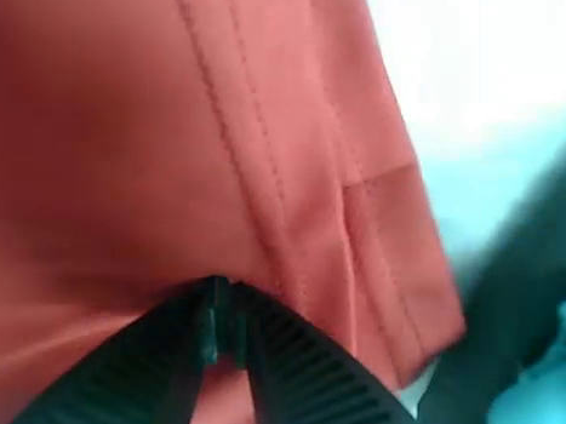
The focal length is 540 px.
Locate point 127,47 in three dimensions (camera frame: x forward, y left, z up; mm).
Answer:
(91, 26, 27)

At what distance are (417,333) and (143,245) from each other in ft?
0.22

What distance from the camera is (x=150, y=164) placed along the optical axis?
0.10 m

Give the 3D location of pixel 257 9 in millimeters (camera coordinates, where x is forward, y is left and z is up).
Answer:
(88, 4, 33)

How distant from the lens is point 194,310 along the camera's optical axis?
0.11m

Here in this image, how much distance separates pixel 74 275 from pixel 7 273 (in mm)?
14

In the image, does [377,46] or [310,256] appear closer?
[377,46]

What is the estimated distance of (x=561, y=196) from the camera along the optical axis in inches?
4.28

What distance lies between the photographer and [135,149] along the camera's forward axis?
10.2 centimetres

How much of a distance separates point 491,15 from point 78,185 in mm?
80

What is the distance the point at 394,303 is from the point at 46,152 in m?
0.08

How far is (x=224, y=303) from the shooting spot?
0.394 ft

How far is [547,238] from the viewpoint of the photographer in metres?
0.11

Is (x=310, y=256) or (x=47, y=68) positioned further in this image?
(x=310, y=256)

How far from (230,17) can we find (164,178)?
1.34 inches

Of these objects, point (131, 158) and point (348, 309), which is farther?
point (348, 309)

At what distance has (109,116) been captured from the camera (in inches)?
3.85

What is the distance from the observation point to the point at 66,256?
0.12m

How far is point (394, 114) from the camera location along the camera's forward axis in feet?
0.33

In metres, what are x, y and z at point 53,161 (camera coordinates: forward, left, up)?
(0.102, 0.044, 0.010)

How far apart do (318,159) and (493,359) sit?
6.1 centimetres
